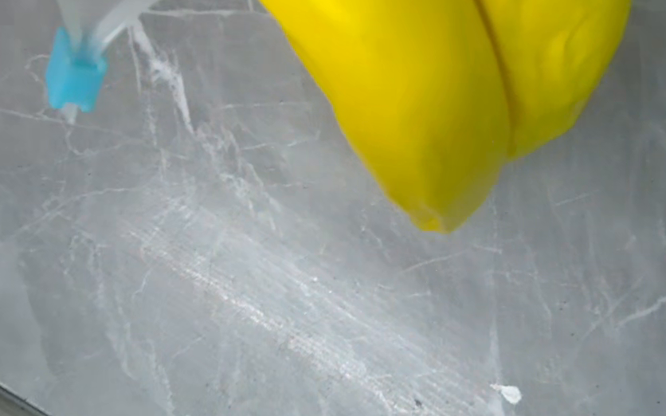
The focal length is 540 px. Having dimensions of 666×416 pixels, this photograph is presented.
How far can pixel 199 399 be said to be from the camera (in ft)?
0.818

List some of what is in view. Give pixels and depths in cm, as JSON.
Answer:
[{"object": "banana", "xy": [378, 5], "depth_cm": 8.2}]

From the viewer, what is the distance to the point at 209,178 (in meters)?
0.234

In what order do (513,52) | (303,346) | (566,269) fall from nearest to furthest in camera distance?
(513,52)
(566,269)
(303,346)

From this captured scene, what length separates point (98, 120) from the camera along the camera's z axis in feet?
0.783

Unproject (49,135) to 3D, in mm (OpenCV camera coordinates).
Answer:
(-120, -28, 244)

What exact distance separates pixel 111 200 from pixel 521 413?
197mm

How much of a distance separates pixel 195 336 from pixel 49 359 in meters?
0.072

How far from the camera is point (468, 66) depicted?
0.089m

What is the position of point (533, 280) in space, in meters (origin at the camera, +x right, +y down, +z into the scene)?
(0.084, 0.028, 0.215)

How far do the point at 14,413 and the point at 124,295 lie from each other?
0.084m

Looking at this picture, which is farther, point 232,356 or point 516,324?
point 232,356

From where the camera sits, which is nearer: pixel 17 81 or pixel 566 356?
pixel 566 356

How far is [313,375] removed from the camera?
0.779ft

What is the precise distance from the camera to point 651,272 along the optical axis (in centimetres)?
20.6

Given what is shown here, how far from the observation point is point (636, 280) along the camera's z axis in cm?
20.7

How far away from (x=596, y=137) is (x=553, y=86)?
0.397 feet

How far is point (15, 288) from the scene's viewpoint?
25.8cm
